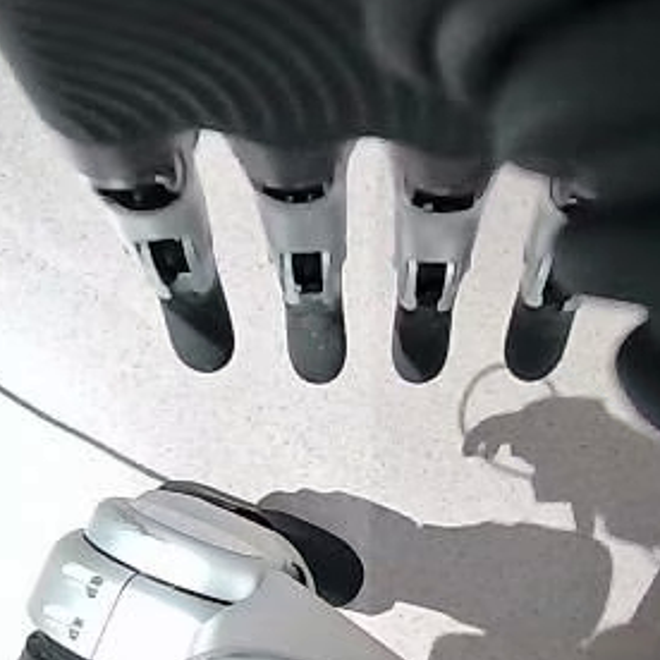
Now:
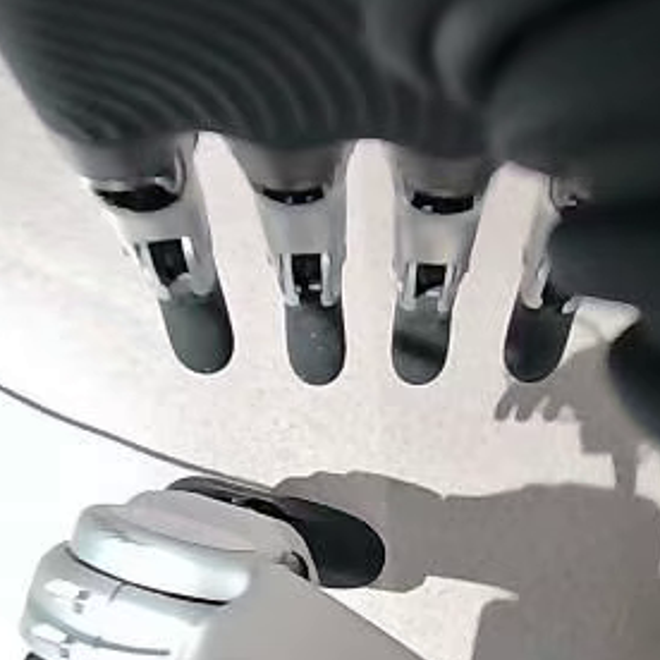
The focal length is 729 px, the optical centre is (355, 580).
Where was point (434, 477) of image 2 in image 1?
[412, 504]
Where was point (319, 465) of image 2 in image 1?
[306, 482]
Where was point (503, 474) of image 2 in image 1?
[475, 509]
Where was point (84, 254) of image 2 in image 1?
[98, 255]
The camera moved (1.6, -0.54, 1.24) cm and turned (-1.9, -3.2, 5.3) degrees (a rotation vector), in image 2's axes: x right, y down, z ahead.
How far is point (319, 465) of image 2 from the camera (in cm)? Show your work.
Same point in image 1: (306, 482)
Lens distortion: small
Without the rotation = (306, 482) rotated by (1.9, 3.2, -5.3) degrees = (337, 461)
Shift in x = 337 − 319 = 18 px
Pixels from centre = 337 − 355 = -18 px
Depth = (focal length × move right − pixels from centre × move ahead) / shift = (729 × 1.6 − (-18) × 1.24) / 18 = (1166.4 − (-22.32)) / 18 = 1188.72 / 18 = 66.0 cm
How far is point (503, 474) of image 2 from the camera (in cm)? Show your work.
Same point in image 1: (475, 509)
Lens distortion: small
Without the rotation = (475, 509) rotated by (1.9, 3.2, -5.3) degrees = (509, 471)
Shift in x = 509 − 503 = 6 px, too small to triangulate
Depth ≈ 66.9 cm
